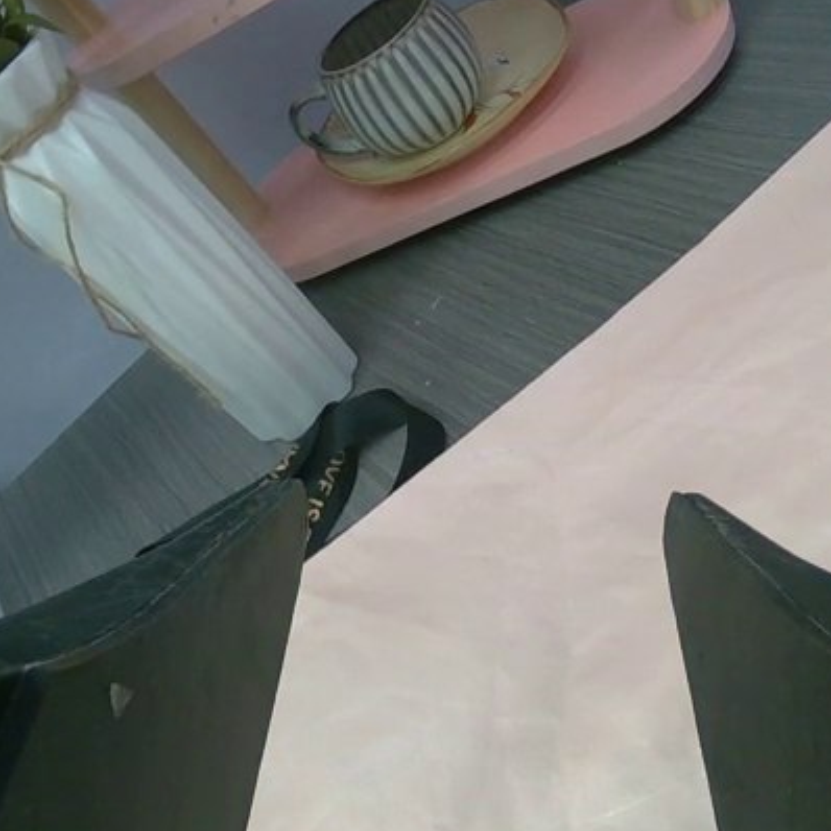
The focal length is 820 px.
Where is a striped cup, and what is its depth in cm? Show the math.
Location: (401, 69)
Endpoints: (326, 151), (459, 18)
Apparent size = sqrt((459 - 326)**2 + (151 - 18)**2) = 188 px
Physical size ~ 12.3 cm
Depth = focal length * physical size / apparent size = 820 * 12.3 / 188 = 53.6 cm
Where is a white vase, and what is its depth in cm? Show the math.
Location: (180, 278)
Endpoints: (92, 296), (206, 189)
Apparent size = sqrt((206 - 92)**2 + (296 - 189)**2) = 156 px
Physical size ~ 7.7 cm
Depth = focal length * physical size / apparent size = 820 * 7.7 / 156 = 40.5 cm
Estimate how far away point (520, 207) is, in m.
0.53
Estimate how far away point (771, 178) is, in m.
0.43
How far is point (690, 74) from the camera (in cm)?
48.1
